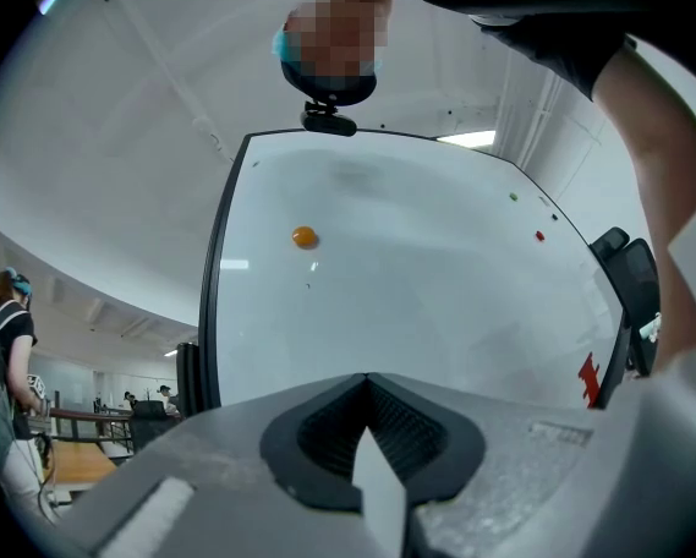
Question: What's the distance from my viewpoint to the board seen at (393, 306)? Tell me briefly.
Answer: 20.5 cm or so.

Question: Camera distance of point (477, 377)? Tell me briefly.
Answer: Its depth is about 16.9 cm.

Question: Point (458, 138) is it farther from camera than point (371, 258)? Answer yes or no.
Answer: yes

Question: From the camera's point of view, which is nearer: point (527, 273) or point (504, 321)? Tell me briefly.
Answer: Point (504, 321) is in front.

Question: How far away from the viewer does point (504, 138) sit? Tell me briefly.
Answer: Estimated at 189.4 cm.

